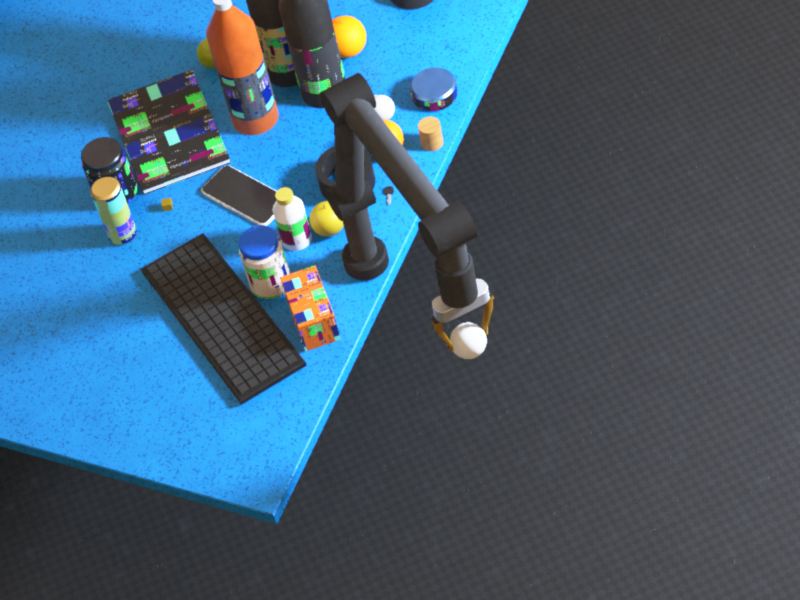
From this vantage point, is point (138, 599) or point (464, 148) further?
point (464, 148)

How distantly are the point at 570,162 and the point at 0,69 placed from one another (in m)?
1.31

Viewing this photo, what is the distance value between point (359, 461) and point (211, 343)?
771mm

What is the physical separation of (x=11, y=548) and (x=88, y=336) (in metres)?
0.79

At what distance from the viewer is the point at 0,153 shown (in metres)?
3.86

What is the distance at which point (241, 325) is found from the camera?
3.52m

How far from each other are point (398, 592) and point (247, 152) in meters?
0.91

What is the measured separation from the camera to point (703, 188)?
4495mm

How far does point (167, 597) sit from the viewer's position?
405.9 centimetres

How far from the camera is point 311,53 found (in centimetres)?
370.2

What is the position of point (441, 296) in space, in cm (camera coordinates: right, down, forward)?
(6.2, -0.5, 309.6)

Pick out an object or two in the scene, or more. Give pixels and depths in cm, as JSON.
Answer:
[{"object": "jar", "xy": [263, 261], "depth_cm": 347.8}, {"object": "ball", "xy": [468, 340], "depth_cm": 316.3}]

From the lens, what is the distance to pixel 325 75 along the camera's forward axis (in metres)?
3.75

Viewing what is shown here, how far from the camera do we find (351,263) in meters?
3.54

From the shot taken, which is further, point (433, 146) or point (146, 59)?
point (146, 59)

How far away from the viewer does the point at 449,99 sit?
3.76 m

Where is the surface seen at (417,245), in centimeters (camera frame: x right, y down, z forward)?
(3.8, -12.0, 450.8)

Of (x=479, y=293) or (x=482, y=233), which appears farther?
(x=482, y=233)
